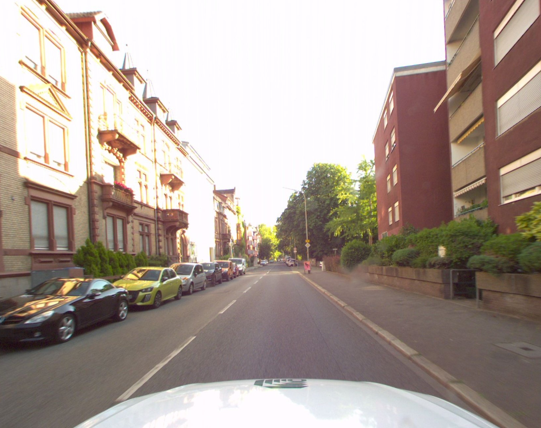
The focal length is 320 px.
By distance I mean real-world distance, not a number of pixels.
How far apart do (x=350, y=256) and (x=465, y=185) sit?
8.45 metres

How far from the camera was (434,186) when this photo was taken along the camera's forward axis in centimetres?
2251

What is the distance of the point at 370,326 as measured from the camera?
265 inches

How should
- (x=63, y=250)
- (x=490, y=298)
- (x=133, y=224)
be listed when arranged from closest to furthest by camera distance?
(x=490, y=298) → (x=63, y=250) → (x=133, y=224)

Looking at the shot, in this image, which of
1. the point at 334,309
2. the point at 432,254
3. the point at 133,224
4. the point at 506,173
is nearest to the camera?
the point at 334,309

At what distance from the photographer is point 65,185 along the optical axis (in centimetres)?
1578

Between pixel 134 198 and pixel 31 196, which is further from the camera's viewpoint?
pixel 134 198

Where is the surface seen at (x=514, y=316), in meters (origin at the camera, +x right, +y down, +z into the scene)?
(5.13, 2.12, 6.41)

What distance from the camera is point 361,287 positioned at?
1476 centimetres

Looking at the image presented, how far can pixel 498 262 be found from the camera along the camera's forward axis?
6.92 metres

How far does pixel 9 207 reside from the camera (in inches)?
486

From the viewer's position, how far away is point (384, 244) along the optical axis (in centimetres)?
1539

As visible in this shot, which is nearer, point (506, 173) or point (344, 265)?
point (506, 173)

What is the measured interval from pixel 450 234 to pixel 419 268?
1.63 metres

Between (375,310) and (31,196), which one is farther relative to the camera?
(31,196)

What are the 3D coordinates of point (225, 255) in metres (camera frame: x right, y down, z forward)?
(-7.77, 7.15, 54.64)

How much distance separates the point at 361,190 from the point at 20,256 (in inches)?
1521

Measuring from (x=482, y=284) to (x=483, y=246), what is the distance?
982mm

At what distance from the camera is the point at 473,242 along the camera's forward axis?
31.5ft

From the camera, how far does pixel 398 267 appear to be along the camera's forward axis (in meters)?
13.0

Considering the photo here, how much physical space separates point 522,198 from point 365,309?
308 inches

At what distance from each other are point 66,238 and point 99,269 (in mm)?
2282

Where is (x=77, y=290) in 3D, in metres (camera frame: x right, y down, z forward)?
(-5.34, 2.12, 8.74)
